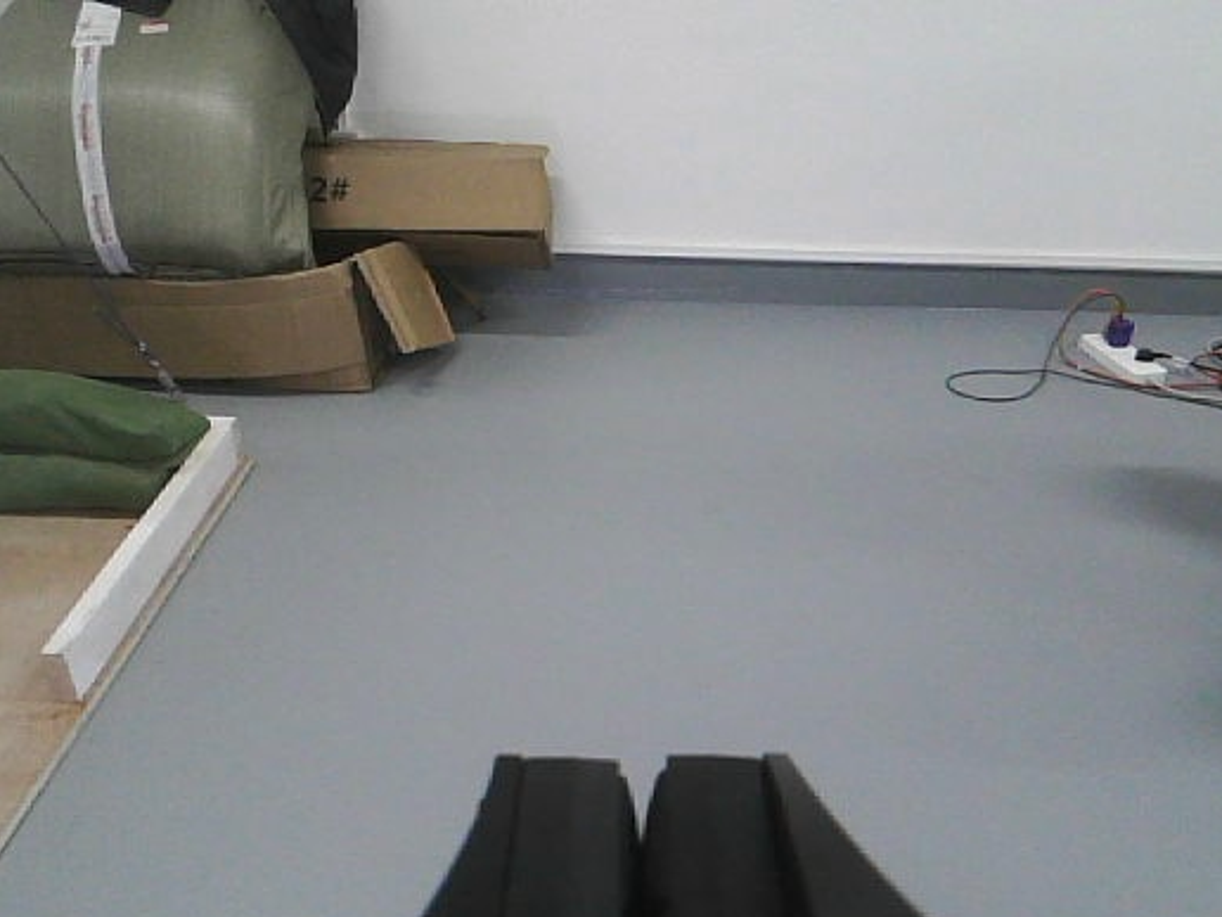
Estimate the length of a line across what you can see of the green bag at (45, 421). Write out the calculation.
True size ≈ 12.8 cm
Edge pixels: (44, 450), (48, 372)
Size in pixels = √((48 − 44)² + (450 − 372)²) = 78 px
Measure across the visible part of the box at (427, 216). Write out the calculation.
True size ≈ 24.0 cm
Edge pixels: (426, 261), (430, 142)
Size in pixels = √((430 − 426)² + (261 − 142)²) = 119 px
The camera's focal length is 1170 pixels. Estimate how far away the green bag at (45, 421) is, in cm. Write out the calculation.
Distance = focal length × true size / size in pixels = 1170 × 12.8 / 78 = 192.0 cm
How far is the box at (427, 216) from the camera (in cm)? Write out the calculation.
Distance = focal length × true size / size in pixels = 1170 × 24.0 / 119 = 236.0 cm
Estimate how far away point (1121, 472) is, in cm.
209.5
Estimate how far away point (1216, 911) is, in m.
1.254
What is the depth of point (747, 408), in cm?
229.9
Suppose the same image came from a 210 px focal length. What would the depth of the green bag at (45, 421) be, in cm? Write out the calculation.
Distance = focal length × true size / size in pixels = 210 × 12.8 / 78 = 34.5 cm
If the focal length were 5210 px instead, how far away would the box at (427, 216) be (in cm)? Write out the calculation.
Distance = focal length × true size / size in pixels = 5210 × 24.0 / 119 = 1050.8 cm
